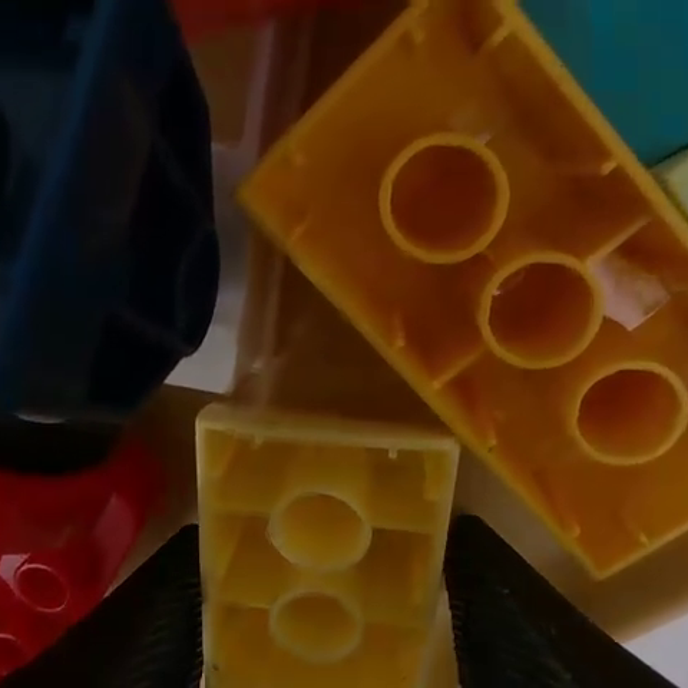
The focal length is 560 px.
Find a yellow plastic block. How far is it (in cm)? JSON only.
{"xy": [327, 572], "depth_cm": 7.8}
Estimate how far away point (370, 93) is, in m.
0.06
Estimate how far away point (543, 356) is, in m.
0.06
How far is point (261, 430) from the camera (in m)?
0.07
